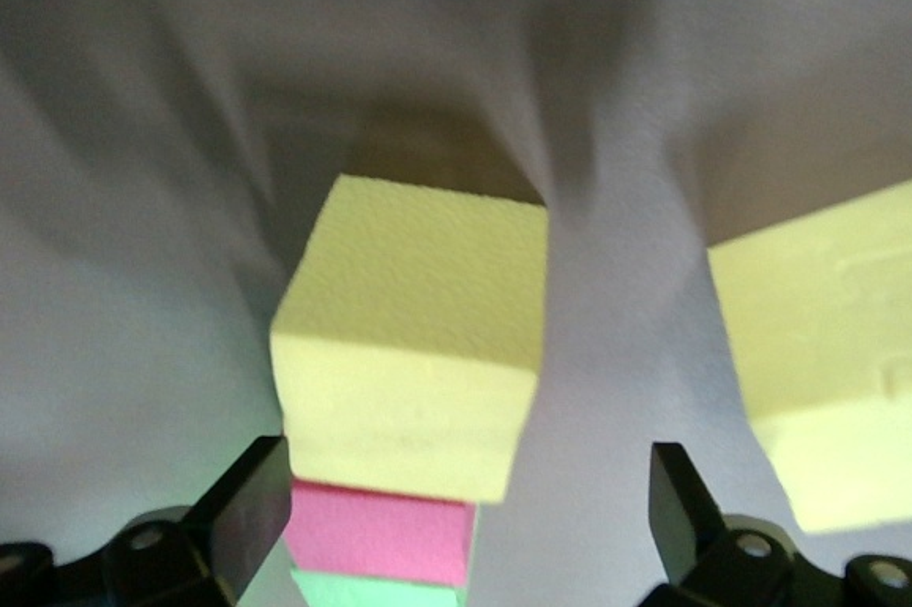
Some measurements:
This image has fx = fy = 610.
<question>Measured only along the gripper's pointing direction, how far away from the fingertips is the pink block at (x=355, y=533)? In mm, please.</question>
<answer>Around 20 mm forward.</answer>
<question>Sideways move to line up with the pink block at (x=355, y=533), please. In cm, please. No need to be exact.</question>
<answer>It's 4 cm to the left.</answer>
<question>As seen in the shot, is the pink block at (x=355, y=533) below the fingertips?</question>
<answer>Yes.</answer>
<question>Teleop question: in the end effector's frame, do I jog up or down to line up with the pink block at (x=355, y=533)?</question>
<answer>Move the gripper down.</answer>
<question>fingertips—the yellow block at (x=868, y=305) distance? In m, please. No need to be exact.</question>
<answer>Distance is 0.11 m.</answer>
